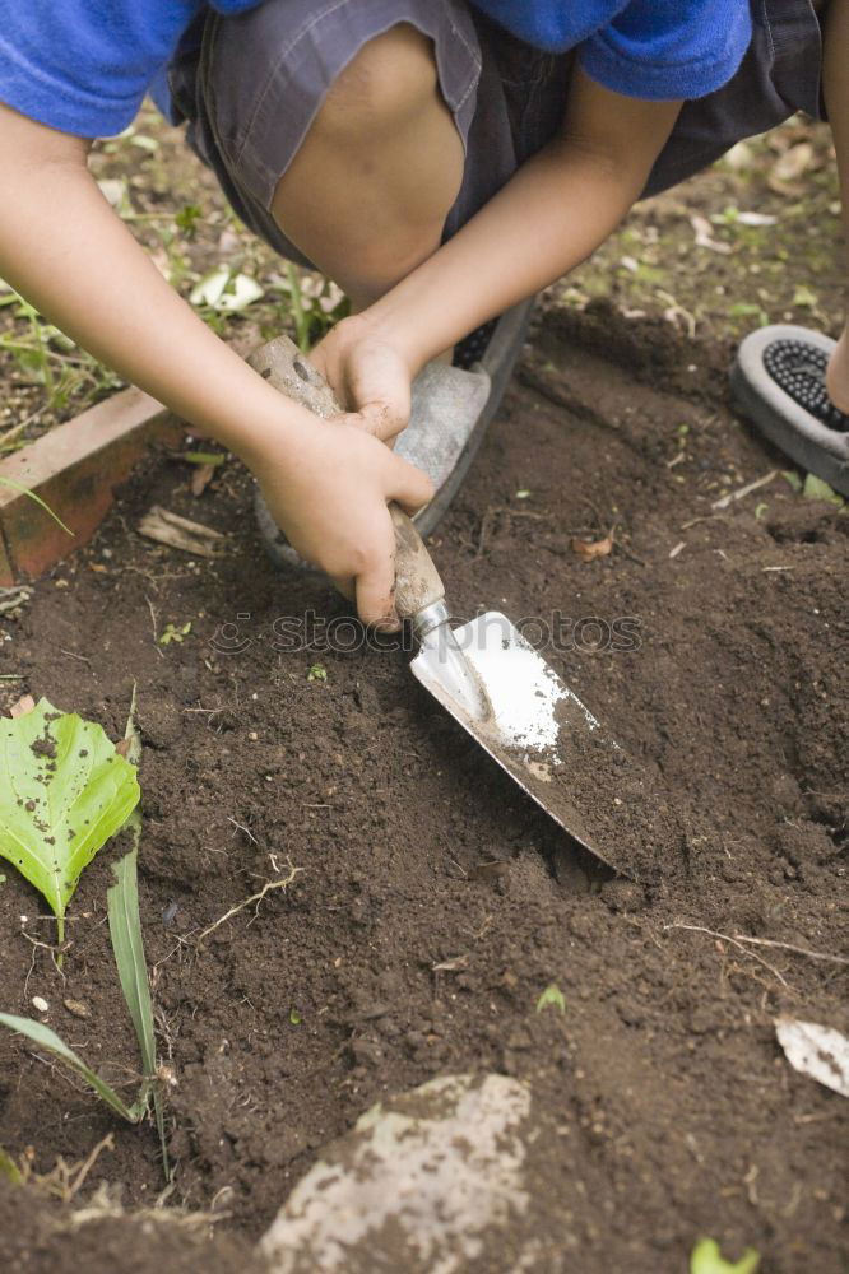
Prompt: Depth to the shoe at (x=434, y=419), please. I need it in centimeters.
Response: 80.8 cm.

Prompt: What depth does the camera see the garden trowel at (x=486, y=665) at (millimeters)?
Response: 745 mm.

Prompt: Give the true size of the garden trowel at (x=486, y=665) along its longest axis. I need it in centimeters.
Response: 27.4 cm.

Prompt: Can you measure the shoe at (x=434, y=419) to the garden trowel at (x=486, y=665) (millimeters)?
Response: 134 mm.

